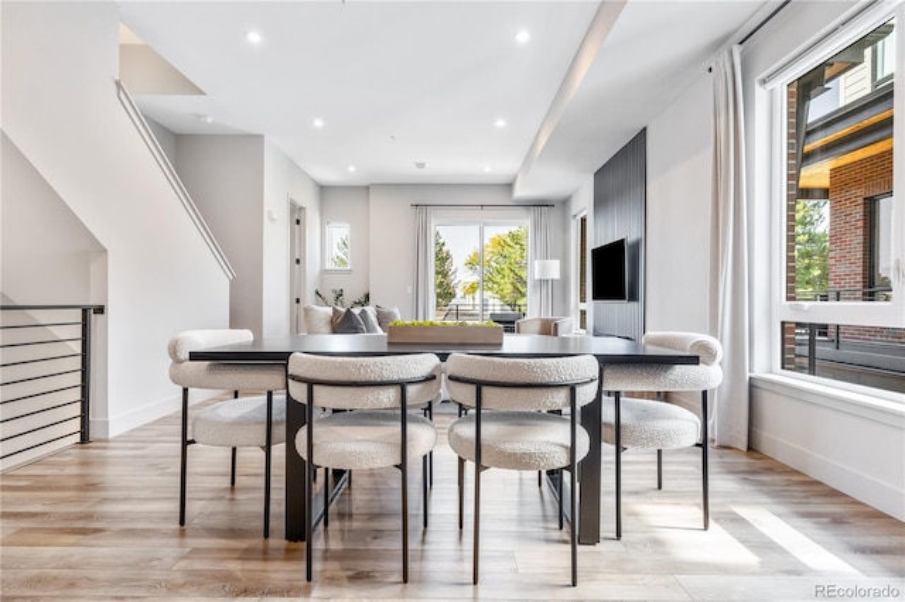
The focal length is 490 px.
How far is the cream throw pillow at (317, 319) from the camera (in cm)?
466.2
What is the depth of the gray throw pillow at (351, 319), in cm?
458.6
